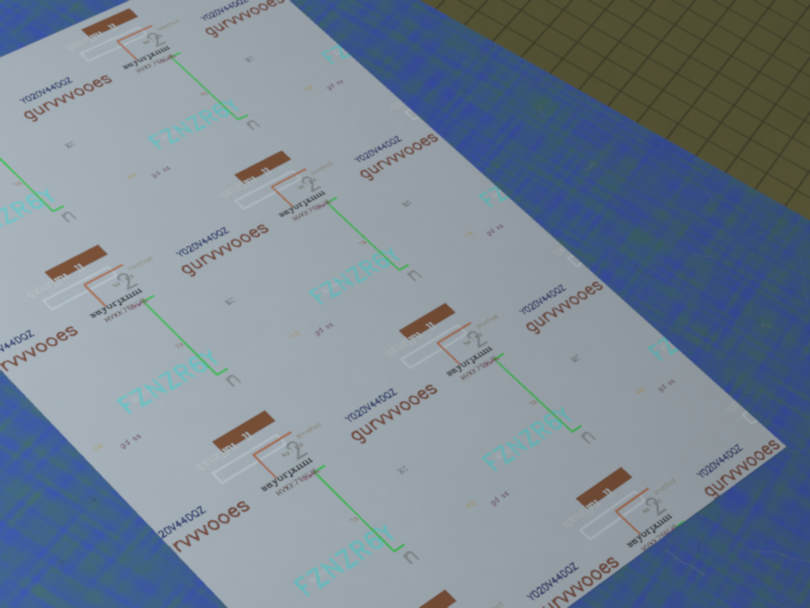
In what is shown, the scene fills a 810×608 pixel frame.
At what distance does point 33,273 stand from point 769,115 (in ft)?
4.856

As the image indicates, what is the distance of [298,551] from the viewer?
78.4cm

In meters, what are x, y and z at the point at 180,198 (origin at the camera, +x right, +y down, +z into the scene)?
(-0.080, -0.038, 0.875)

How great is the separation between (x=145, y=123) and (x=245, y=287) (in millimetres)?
84

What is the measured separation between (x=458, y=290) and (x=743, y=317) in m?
0.109

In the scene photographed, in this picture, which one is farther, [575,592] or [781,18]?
[781,18]

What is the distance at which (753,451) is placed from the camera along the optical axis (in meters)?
0.859

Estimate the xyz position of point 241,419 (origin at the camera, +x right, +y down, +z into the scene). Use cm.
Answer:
(-5.5, 3.9, 81.5)

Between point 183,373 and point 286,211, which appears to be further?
point 286,211

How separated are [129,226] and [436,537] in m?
0.161

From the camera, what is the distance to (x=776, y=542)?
2.736ft

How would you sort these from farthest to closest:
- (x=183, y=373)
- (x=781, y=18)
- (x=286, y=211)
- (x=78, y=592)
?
(x=781, y=18)
(x=286, y=211)
(x=183, y=373)
(x=78, y=592)

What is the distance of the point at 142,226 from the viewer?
0.862 m

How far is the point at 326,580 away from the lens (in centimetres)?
77.9

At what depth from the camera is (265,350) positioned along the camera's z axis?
83.7cm

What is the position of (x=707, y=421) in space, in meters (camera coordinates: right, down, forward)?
(0.107, 0.042, 0.863)

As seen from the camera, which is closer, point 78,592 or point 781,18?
point 78,592

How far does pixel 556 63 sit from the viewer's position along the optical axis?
2212 mm

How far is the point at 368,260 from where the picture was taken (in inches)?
34.51

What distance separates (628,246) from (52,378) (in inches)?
9.09

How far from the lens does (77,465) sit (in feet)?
2.582

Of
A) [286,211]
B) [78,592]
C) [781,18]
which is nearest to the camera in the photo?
[78,592]

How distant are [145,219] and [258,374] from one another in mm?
77
